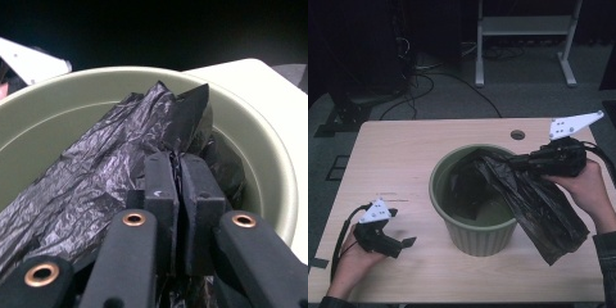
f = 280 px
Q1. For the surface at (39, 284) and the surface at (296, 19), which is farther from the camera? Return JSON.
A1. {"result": "surface at (296, 19)"}

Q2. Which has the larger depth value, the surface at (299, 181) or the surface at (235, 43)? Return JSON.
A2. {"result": "surface at (235, 43)"}

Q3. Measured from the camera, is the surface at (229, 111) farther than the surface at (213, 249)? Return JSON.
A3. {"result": true}

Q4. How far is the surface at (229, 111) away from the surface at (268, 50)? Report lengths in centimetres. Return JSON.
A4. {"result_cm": 138.6}

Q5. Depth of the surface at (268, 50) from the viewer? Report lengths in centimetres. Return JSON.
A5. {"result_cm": 140.1}

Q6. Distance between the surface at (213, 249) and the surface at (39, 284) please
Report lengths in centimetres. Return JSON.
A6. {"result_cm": 4.3}

